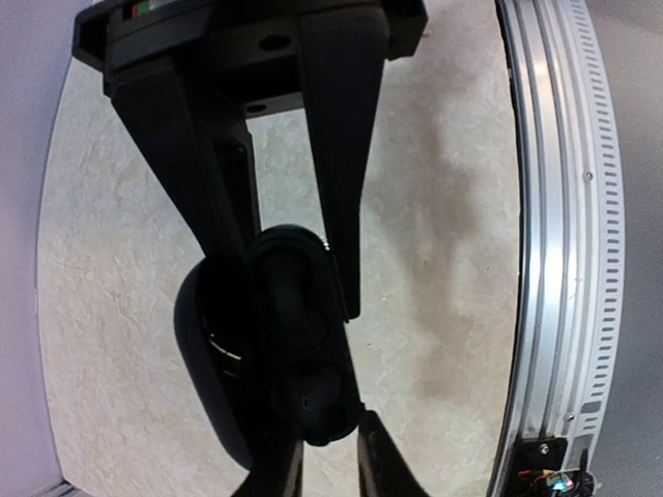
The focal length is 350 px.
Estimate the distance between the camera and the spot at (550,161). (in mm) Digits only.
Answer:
329
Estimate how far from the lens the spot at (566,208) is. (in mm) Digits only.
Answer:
323
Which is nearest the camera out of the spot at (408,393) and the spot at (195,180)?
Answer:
spot at (195,180)
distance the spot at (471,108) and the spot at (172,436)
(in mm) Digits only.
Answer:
552
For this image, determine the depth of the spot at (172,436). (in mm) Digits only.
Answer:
395
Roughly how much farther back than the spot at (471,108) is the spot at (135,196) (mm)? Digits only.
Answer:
72
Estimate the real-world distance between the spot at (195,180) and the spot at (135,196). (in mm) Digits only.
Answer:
410
